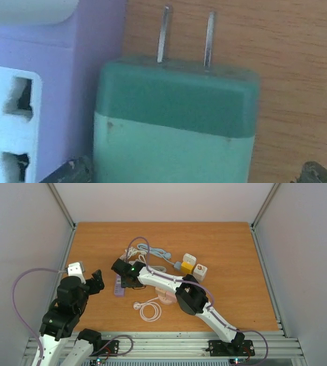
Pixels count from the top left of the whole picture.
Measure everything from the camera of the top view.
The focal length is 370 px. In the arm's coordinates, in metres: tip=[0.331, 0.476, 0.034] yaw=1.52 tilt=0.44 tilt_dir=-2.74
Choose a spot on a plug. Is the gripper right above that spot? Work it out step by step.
Plug: at (174, 151)
Going straight down, the gripper lands at: (194, 181)
Gap right in the image ≈ -0.004 m
Gap up in the image ≈ 0.011 m
Image right, in the arm's axes = (cos(yaw), sin(yaw)) = (cos(1.52), sin(1.52)) = (0.051, 0.999)
Image up, in the arm's axes = (-sin(yaw), cos(yaw)) = (-0.999, 0.051)
Move = gap right × image right + gap up × image up = -0.004 × (0.051, 0.999) + 0.011 × (-0.999, 0.051) = (-0.011, -0.003) m
Goal = tip + move = (0.331, 0.476) + (-0.011, -0.003) = (0.320, 0.473) m
Distance to move = √((-0.011)² + (-0.003)²) = 0.011 m
Lined up (within 0.02 m)? 0.011 < 0.02, so yes
